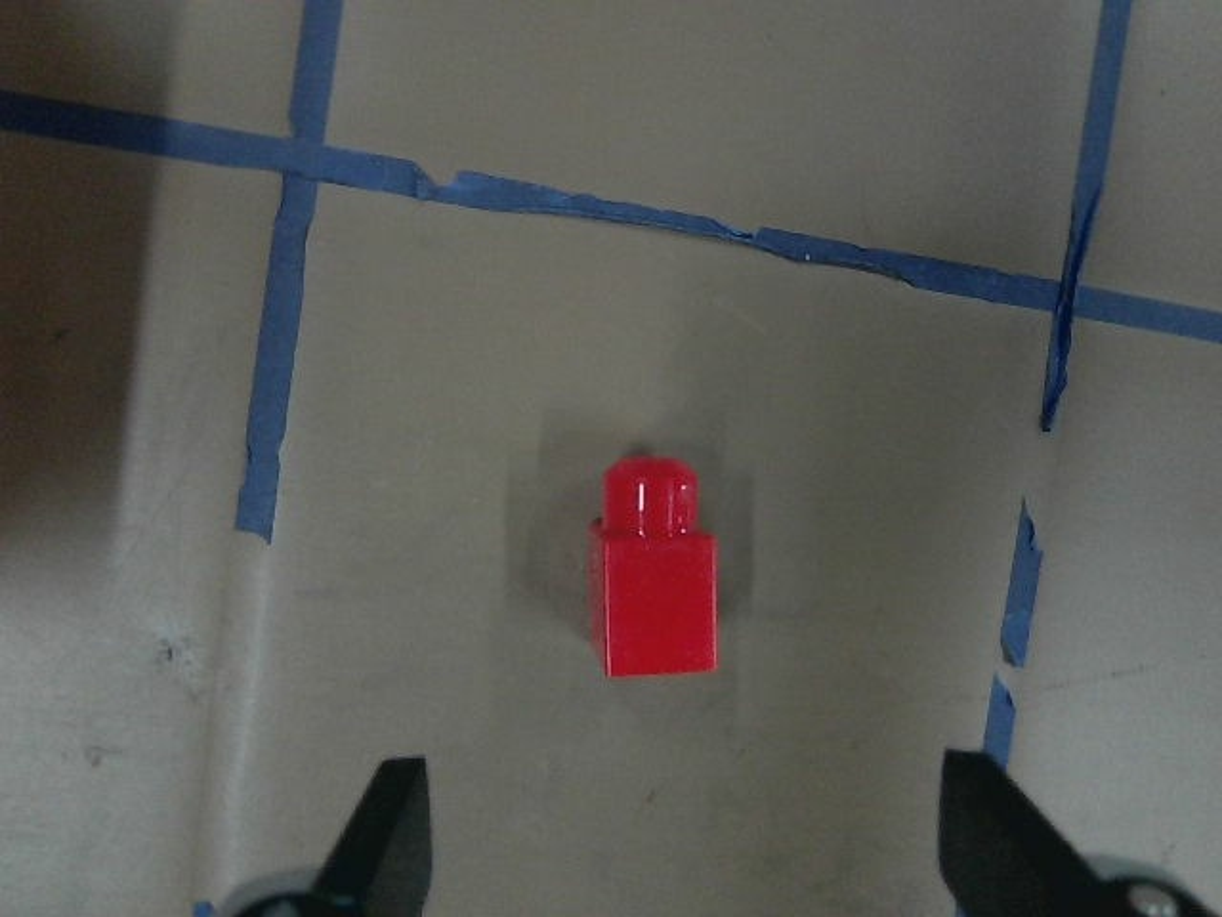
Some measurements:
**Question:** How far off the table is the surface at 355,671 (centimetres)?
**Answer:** around 0.0cm

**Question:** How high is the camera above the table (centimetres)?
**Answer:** around 25.9cm

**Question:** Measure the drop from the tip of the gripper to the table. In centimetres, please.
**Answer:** around 10.8cm

